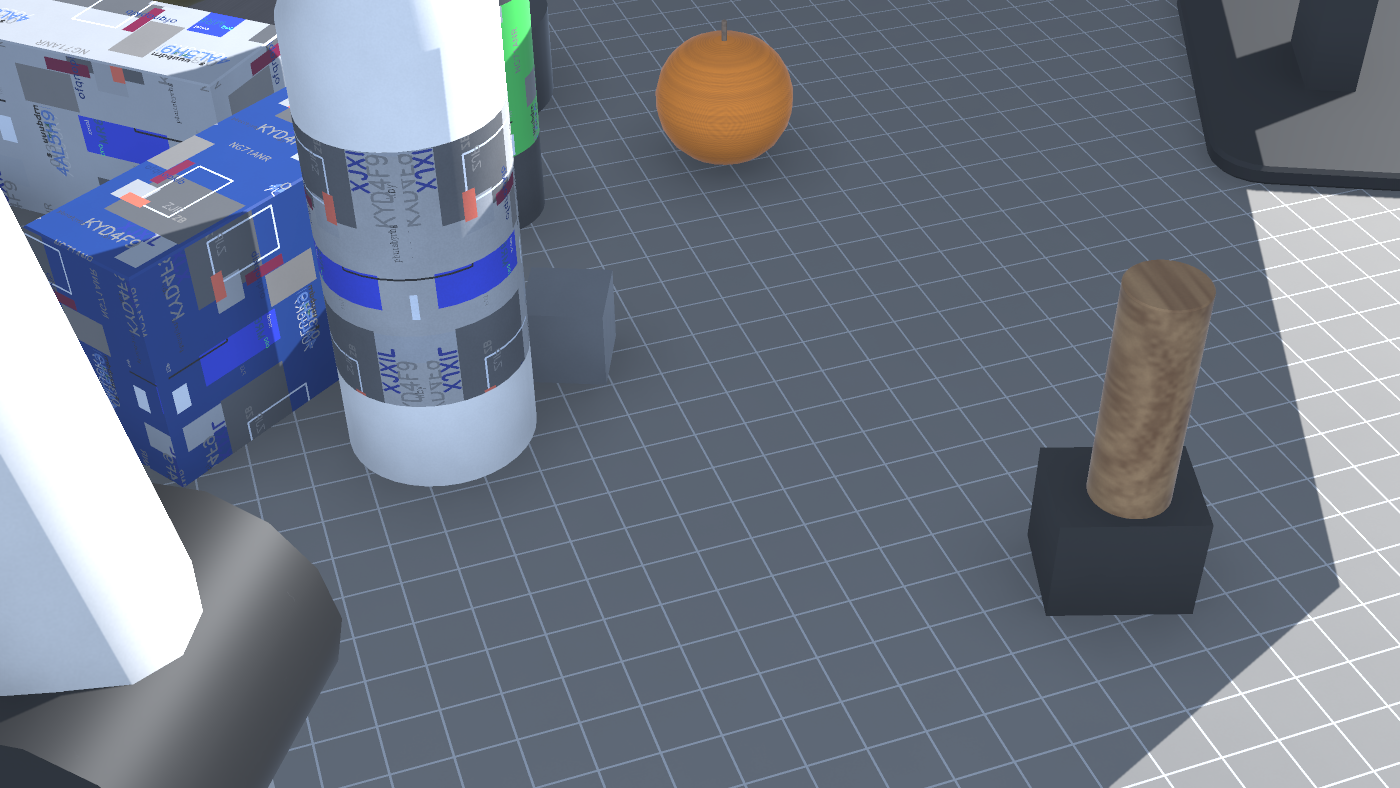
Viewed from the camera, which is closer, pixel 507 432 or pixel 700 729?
pixel 700 729

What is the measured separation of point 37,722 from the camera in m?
0.336

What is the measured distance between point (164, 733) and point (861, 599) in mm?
319

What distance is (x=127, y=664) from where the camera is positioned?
1.140 feet

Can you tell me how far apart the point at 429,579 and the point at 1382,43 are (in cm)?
61.5

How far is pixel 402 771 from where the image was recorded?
0.561 metres

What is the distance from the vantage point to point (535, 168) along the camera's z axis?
80.8cm

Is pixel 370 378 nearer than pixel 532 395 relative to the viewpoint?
Yes

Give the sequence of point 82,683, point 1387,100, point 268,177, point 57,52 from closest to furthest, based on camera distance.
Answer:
point 82,683 < point 268,177 < point 57,52 < point 1387,100

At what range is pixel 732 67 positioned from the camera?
0.817 meters

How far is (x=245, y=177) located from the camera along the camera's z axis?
2.176ft

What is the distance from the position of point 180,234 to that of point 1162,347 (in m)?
0.352

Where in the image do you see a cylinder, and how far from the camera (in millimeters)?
[1149,387], 553 millimeters

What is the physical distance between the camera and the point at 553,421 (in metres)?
0.702

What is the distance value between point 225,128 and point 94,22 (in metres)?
0.138

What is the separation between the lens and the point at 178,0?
941 millimetres

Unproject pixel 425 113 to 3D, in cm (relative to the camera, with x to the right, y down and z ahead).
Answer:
(-9.2, -9.4, 57.2)

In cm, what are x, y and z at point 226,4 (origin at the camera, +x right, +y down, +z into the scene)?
(-25.6, -21.1, 92.9)
